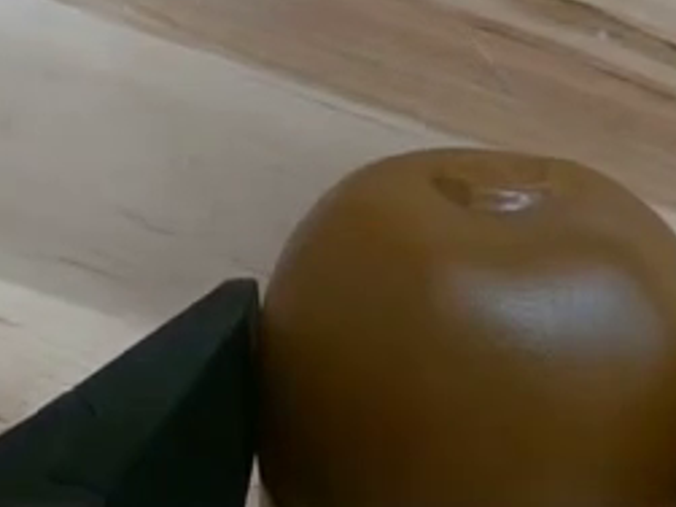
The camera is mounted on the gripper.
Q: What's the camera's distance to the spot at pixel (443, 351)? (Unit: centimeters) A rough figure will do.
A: The estimated depth of the spot at pixel (443, 351) from the camera is 8 centimeters.
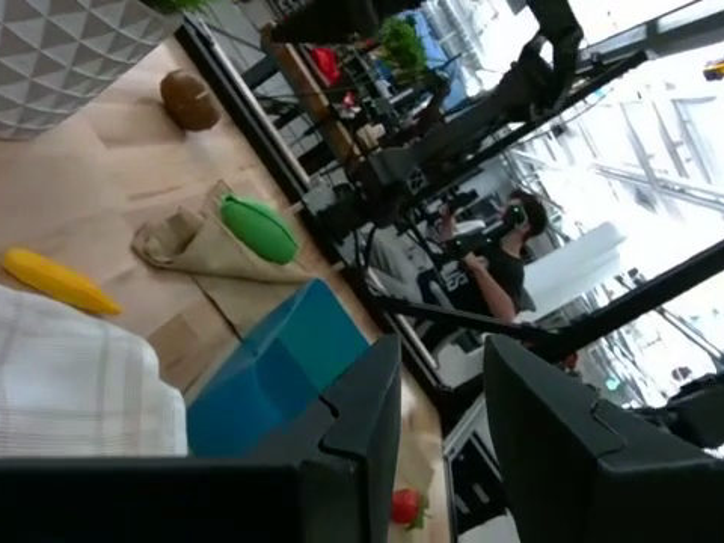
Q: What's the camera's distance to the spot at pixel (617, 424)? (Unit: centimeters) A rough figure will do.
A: The estimated depth of the spot at pixel (617, 424) from the camera is 6 centimeters.
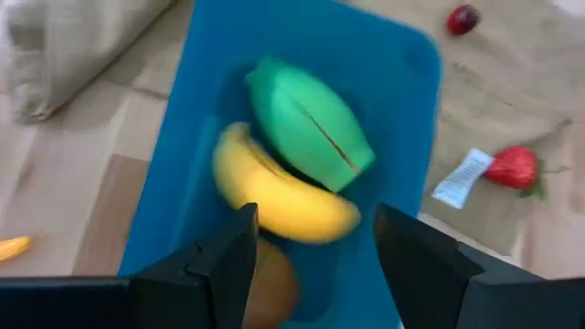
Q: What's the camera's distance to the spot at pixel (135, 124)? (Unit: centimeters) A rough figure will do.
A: The estimated depth of the spot at pixel (135, 124) from the camera is 19 centimeters.
